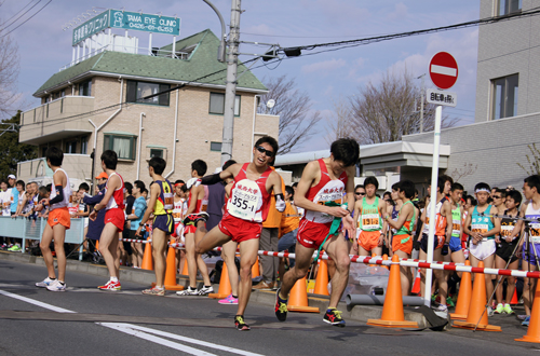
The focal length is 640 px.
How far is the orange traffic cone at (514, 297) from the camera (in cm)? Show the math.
Endpoints: (515, 287), (510, 304)
Real span ≈ 33.5 cm
Span in the image = √((515 − 510)² + (304 − 287)²) = 18 px
Distance = focal length × real span / span in the image = 640 × 33.5 / 18 = 1191.1 cm
